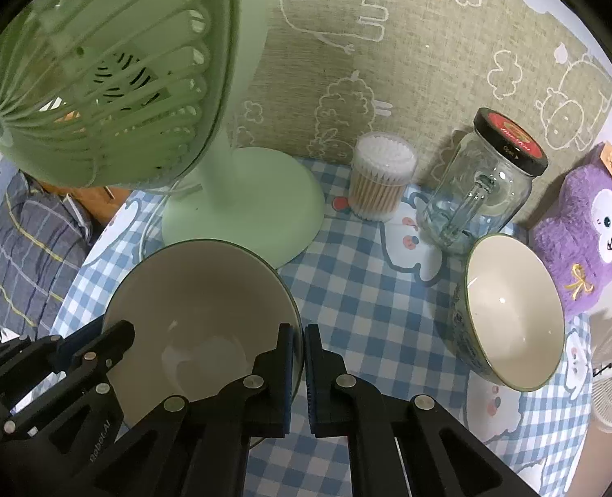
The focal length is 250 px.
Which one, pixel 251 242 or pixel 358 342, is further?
pixel 251 242

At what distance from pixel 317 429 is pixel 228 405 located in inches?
1.11

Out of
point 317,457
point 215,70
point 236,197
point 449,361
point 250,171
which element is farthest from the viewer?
point 250,171

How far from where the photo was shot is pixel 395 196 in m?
0.222

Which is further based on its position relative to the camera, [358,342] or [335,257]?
[335,257]

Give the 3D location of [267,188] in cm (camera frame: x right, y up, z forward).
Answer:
(-3.7, 5.9, 24.0)

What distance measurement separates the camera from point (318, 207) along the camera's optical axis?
24.3 cm

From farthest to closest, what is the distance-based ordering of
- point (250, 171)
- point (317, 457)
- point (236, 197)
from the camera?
point (250, 171), point (236, 197), point (317, 457)

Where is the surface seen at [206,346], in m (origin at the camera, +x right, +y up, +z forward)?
(-0.068, -0.067, 0.154)

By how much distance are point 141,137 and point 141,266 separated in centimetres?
10.0

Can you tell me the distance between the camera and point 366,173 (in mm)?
208

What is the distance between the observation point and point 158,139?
0.070m

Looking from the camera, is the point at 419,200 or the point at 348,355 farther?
the point at 419,200

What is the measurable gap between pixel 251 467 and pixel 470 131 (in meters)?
0.356

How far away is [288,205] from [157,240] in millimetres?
140

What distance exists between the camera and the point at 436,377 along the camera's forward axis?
0.167 meters

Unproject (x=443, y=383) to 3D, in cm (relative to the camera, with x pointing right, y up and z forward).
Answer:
(11.6, -10.9, 16.3)

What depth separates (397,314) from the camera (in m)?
0.197

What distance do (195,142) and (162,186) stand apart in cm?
5.0

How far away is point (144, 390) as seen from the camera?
0.374 feet

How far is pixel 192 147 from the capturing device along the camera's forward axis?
3.22 inches

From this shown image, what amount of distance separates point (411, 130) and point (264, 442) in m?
0.312

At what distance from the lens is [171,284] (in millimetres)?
147
